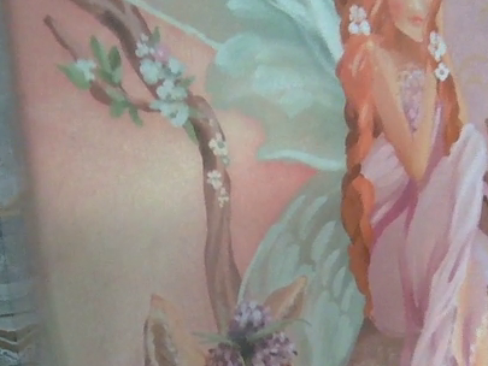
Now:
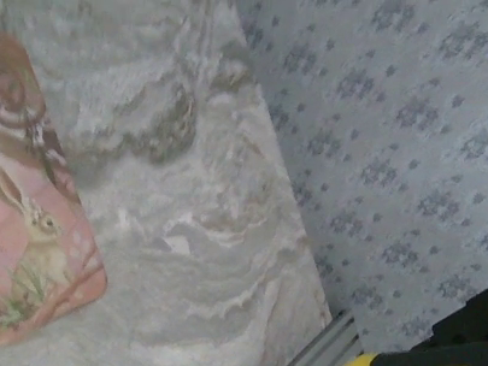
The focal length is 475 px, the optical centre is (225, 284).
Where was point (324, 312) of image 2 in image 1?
out of view
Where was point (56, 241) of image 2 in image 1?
out of view
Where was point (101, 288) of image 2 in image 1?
out of view
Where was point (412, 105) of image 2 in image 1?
out of view
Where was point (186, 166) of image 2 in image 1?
out of view
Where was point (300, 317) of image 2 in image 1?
out of view
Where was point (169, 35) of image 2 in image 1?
out of view
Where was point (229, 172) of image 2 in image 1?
out of view
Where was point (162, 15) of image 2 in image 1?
out of view
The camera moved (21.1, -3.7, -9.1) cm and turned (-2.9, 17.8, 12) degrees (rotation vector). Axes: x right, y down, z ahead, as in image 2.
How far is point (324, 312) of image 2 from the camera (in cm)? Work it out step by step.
Match in image 1: out of view, so can't triangulate
Estimated depth ≈ 68.1 cm
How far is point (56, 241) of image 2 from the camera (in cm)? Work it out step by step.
Match in image 1: out of view, so can't triangulate
Estimated depth ≈ 30.3 cm
